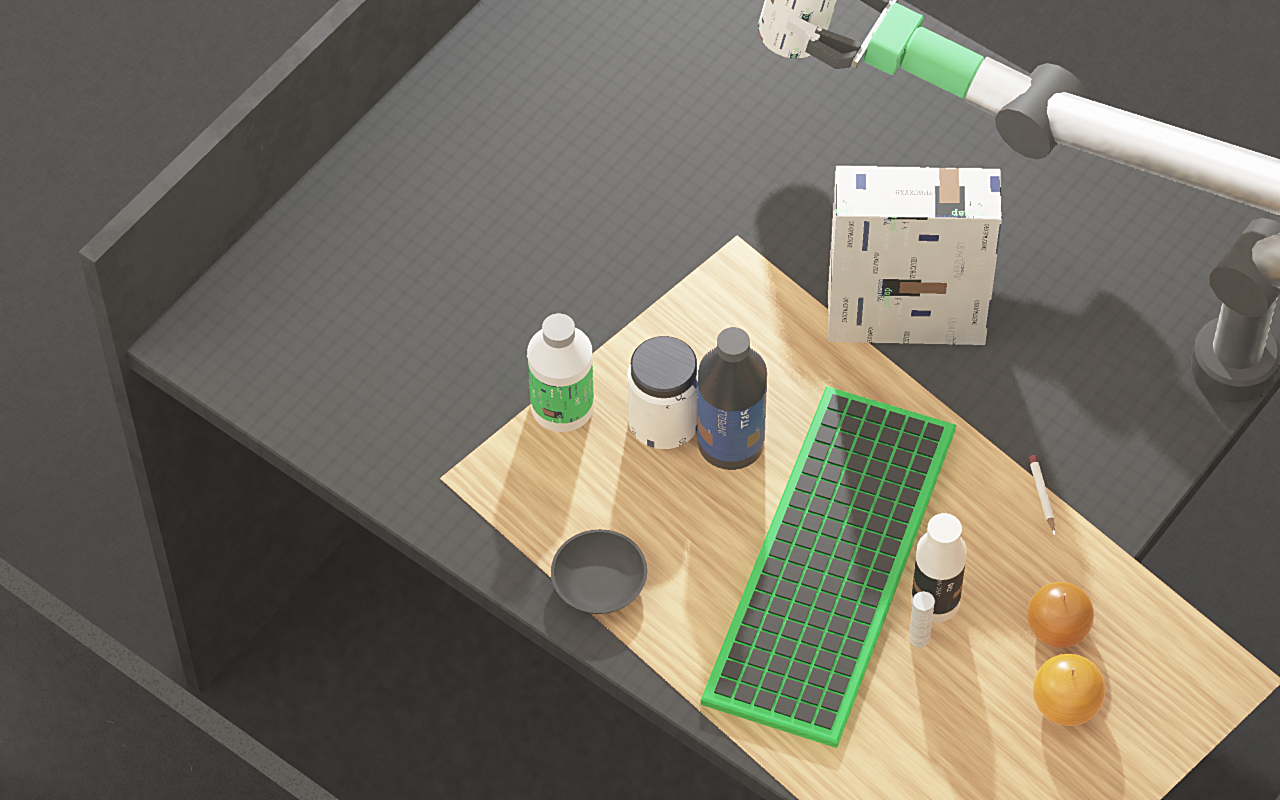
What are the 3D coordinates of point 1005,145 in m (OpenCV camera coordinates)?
(0.366, -0.255, 3.498)

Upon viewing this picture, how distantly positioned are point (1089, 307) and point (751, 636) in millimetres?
501

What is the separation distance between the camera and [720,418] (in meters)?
3.221

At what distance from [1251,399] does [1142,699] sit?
1.129 ft

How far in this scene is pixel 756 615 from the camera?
3.189m

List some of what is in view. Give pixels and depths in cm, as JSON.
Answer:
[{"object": "keyboard", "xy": [829, 567], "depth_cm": 321.6}, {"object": "cylinder", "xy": [921, 619], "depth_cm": 314.5}]

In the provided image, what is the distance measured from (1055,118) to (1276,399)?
977 mm

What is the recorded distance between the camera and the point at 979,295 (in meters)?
3.296

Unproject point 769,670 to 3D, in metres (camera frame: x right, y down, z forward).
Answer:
(0.117, 0.245, 3.161)

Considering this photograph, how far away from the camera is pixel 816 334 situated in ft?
11.075

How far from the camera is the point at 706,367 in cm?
319.7

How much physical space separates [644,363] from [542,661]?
31.85 inches

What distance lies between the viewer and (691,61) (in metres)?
3.560

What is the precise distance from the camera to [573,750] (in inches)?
153.70

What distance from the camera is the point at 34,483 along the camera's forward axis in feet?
13.450
